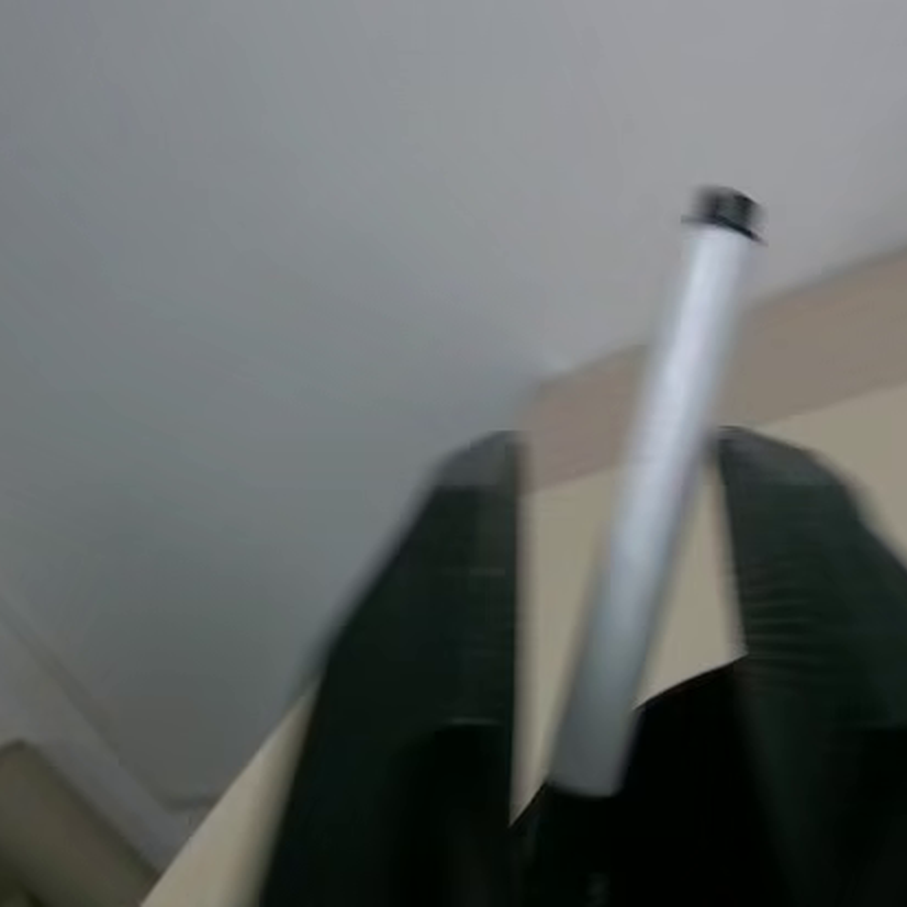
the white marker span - 7.4 cm
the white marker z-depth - 10.5 cm
